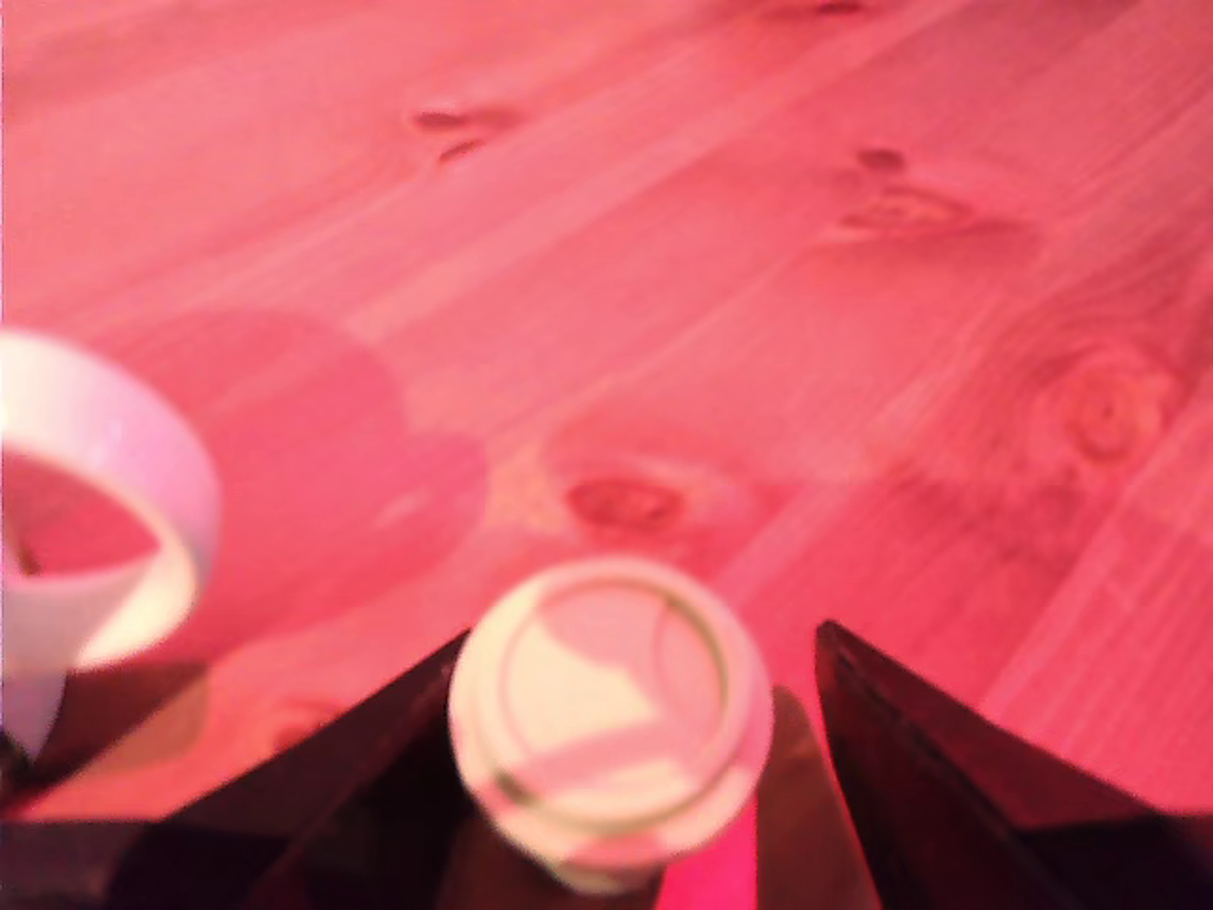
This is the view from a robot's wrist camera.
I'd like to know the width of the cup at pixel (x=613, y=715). 1.4 in.
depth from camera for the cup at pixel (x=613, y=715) 3.6 in.
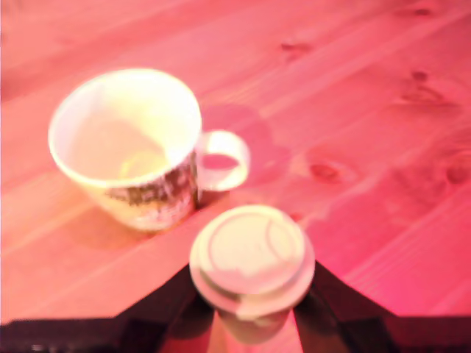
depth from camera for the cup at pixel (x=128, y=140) 9.6 in.
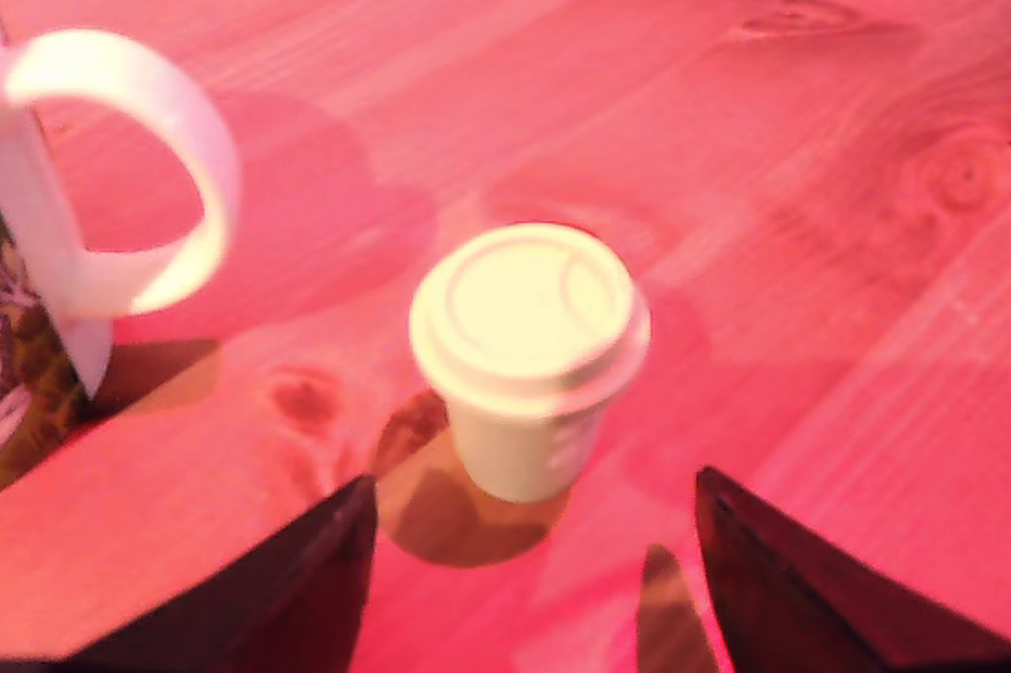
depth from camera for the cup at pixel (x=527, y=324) 4.7 in.
